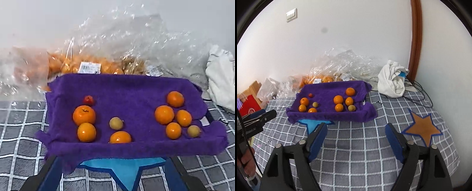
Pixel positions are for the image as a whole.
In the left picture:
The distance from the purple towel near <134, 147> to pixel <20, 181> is 197 mm.
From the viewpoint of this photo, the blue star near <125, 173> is 282 mm away.
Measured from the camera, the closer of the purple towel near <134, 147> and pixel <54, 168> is pixel <54, 168>.
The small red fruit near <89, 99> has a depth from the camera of 385 mm.
